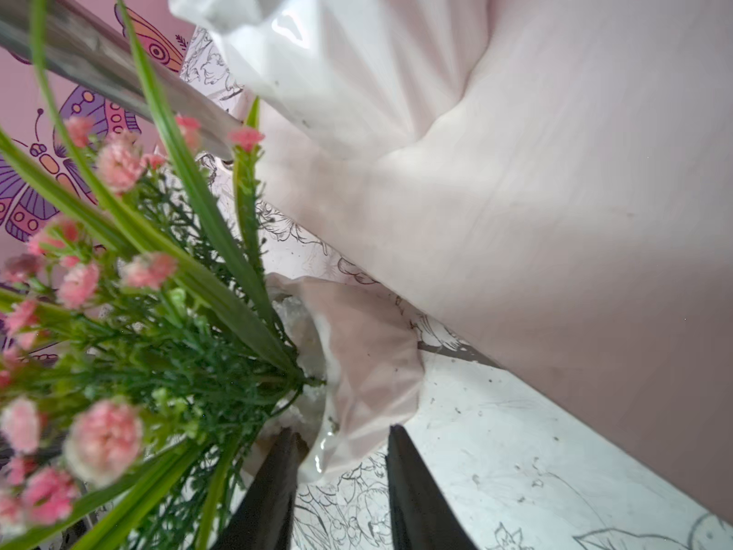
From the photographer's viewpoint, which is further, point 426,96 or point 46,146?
point 46,146

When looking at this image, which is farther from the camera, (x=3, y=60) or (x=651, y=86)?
(x=3, y=60)

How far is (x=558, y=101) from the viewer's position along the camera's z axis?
108 mm

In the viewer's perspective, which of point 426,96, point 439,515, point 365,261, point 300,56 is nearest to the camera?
point 439,515

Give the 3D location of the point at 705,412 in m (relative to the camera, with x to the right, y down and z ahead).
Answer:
(0.081, 0.031, 0.083)

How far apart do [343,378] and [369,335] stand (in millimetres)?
28

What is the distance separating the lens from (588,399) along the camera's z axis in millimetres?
93

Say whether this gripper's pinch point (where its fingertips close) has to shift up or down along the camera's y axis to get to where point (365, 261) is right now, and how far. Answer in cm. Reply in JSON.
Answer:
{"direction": "up", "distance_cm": 5.5}

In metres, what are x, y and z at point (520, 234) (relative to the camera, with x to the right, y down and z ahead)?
(0.050, -0.013, 0.107)

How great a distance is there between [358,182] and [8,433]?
12.9 centimetres

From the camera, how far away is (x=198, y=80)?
0.360m

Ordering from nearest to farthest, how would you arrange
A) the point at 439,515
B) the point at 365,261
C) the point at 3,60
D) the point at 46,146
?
the point at 439,515, the point at 365,261, the point at 3,60, the point at 46,146

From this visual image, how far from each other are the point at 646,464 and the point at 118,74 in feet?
0.748

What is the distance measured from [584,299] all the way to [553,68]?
0.074 m

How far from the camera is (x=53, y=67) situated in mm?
116

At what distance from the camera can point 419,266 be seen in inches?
4.76

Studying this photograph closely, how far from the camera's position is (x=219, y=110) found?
16.7cm

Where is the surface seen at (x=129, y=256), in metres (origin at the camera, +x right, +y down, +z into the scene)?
(-0.063, -0.005, 0.077)

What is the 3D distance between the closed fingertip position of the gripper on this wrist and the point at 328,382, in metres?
0.024

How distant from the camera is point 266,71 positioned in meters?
0.093

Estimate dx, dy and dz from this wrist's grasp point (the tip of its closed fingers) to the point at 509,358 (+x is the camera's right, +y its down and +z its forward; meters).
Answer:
(0.053, -0.025, 0.007)

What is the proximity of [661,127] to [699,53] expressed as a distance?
0.021 metres

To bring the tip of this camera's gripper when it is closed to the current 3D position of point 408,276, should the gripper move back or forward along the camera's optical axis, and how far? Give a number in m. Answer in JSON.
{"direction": "forward", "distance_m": 0.027}

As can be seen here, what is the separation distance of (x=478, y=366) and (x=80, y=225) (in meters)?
0.173

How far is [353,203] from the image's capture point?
0.140 meters

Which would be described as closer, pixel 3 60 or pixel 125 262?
pixel 125 262

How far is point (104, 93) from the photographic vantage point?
128 millimetres
